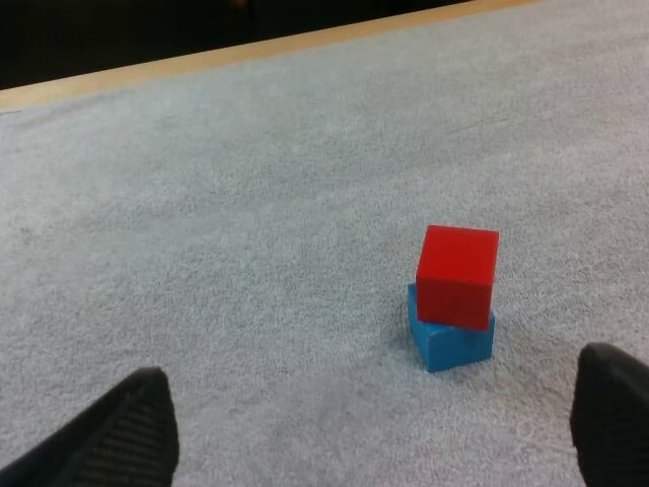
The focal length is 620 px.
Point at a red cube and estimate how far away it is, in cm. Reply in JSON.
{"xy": [456, 269], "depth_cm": 28.5}
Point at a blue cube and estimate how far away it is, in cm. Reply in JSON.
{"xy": [447, 347], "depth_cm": 30.9}
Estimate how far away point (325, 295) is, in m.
0.361
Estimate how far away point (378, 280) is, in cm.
36.7
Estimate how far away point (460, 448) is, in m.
0.289
